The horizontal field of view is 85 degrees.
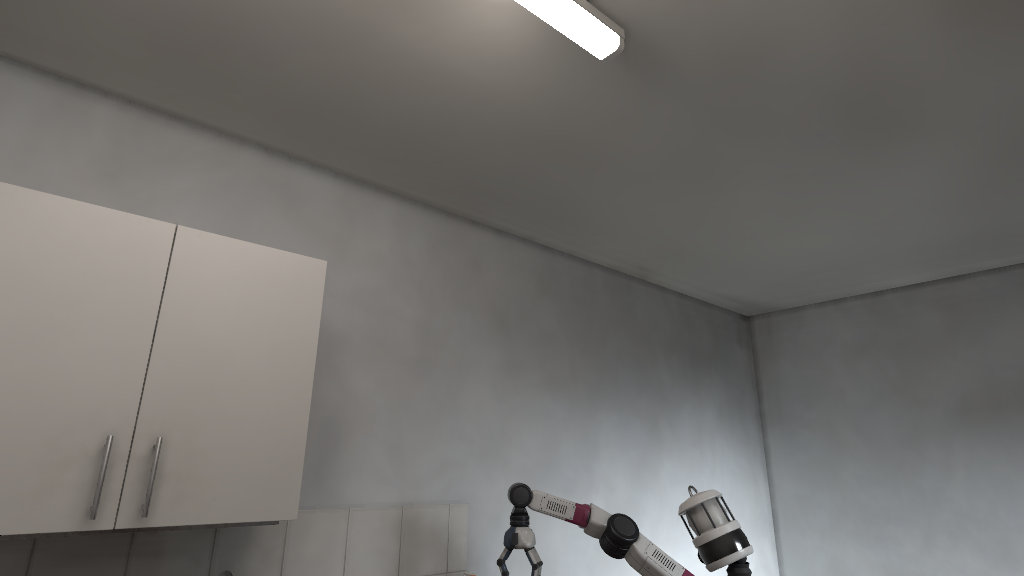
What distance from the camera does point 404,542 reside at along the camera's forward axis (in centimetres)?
197.9

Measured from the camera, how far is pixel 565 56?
1.521m

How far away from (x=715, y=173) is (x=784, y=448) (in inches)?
95.43

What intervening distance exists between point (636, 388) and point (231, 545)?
206.8 cm

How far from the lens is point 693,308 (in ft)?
11.889

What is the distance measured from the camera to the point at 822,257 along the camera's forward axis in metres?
2.946

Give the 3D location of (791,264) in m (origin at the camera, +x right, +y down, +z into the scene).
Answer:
(1.521, -0.128, 3.052)

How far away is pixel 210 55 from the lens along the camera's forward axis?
1531mm

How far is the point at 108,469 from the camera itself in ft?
4.027

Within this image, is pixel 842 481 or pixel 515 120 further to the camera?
pixel 842 481

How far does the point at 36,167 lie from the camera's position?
1534 mm

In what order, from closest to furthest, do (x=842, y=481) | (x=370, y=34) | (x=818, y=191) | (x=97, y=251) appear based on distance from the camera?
(x=97, y=251) → (x=370, y=34) → (x=818, y=191) → (x=842, y=481)

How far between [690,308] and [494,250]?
162.0 cm

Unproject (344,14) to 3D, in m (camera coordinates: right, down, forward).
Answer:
(-0.414, -0.676, 1.387)

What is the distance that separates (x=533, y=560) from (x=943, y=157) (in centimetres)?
196.6

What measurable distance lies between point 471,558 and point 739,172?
1.784m

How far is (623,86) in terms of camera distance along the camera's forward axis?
5.376ft

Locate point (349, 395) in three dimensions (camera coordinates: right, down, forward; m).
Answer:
(-0.572, 0.378, 1.973)

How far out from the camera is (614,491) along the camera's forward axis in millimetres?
2752

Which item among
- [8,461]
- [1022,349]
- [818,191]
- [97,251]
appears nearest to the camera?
[8,461]

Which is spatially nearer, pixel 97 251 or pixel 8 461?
pixel 8 461

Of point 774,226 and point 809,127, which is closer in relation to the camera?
point 809,127

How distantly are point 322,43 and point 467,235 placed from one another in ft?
3.732
